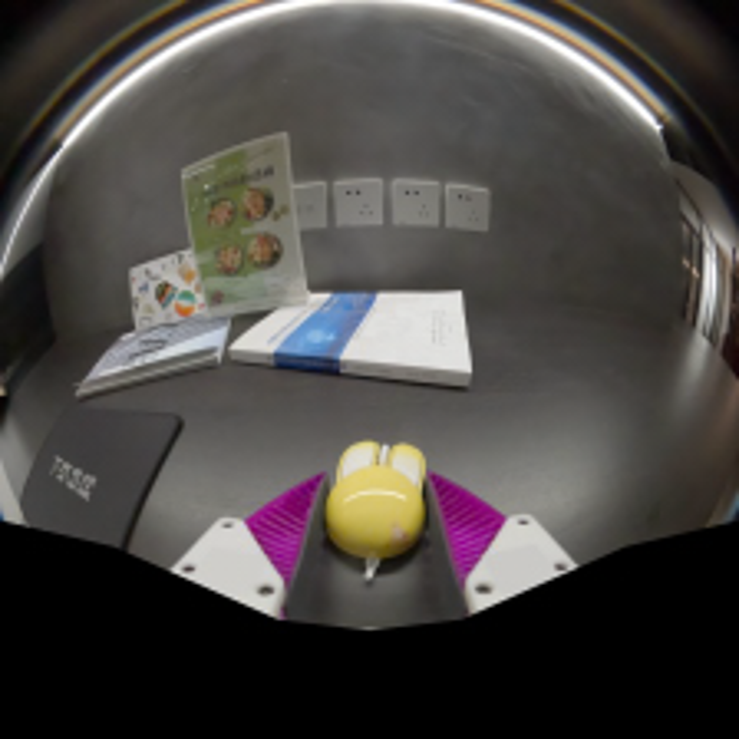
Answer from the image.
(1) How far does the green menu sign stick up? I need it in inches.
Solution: 12 inches
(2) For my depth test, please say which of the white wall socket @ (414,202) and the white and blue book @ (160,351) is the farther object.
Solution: the white wall socket
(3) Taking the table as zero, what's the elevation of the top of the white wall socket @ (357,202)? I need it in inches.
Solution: 9 inches
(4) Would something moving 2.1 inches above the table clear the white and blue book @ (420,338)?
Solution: yes
